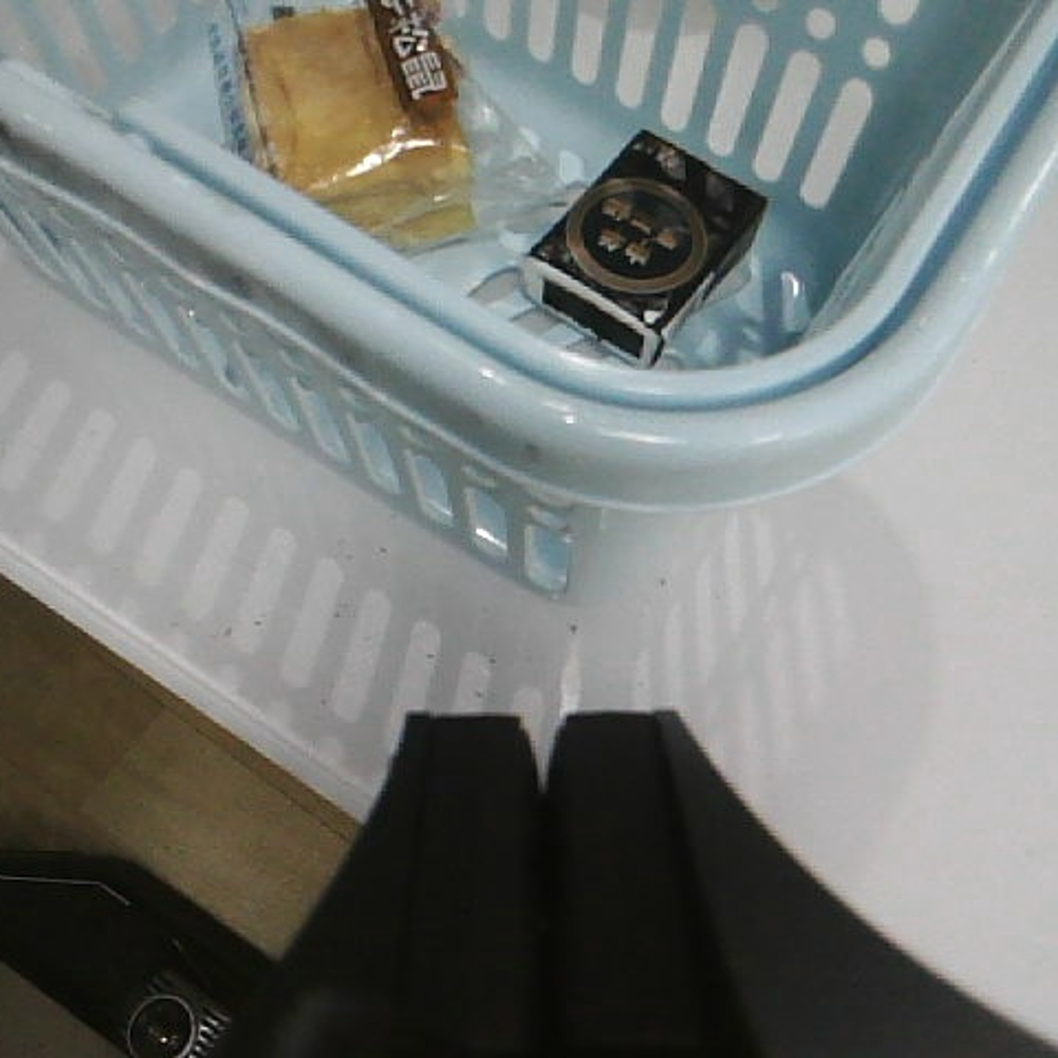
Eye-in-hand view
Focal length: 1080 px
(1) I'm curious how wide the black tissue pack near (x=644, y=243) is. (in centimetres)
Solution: 7.4
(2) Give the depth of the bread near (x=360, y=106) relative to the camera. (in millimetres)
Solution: 353
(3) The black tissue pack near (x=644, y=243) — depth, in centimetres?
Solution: 37.1
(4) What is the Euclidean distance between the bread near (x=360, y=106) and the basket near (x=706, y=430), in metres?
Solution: 0.237
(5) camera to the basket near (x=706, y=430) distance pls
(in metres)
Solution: 0.163
